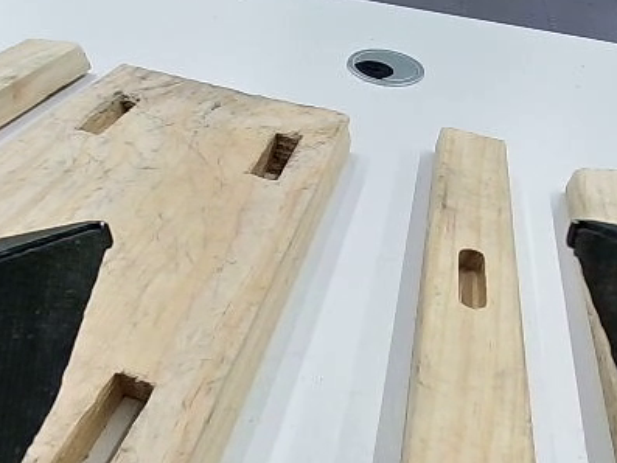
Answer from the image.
Looking through the camera, the spot at pixel 299,456 is about one hundred fifty-four millimetres away.
The range from the camera to the spot at pixel 76,56 is two hundred ninety-nine millimetres.
The actual distance between the spot at pixel 338,320 and the spot at pixel 299,456 is close to fifty-two millimetres.
The real-world distance between the spot at pixel 76,56 and the spot at pixel 300,289 is approximately two hundred sixteen millimetres.
The Euclidean distance from the spot at pixel 428,288 to the spot at pixel 569,204 measures one hundred ten millimetres.
The spot at pixel 300,289 sits two hundred millimetres from the camera.
The spot at pixel 569,204 is at a depth of two hundred thirty-three millimetres.
